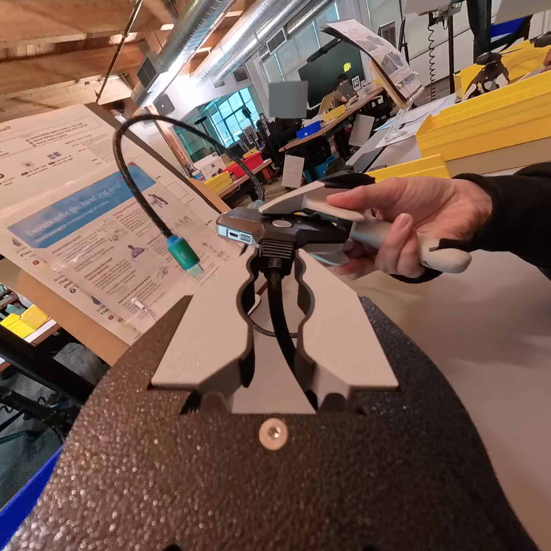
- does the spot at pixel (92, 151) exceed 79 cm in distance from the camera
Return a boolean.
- False
